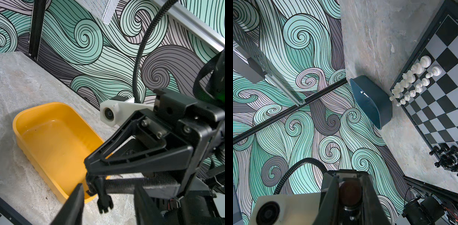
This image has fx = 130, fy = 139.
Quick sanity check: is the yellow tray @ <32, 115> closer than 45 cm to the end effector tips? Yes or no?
yes

